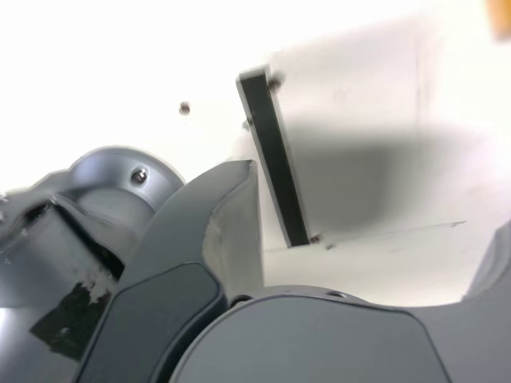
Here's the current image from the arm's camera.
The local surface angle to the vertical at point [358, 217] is 90 deg.
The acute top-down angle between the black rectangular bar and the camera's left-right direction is 74 deg.
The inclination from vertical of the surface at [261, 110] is 90 deg.
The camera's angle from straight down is 33 deg.
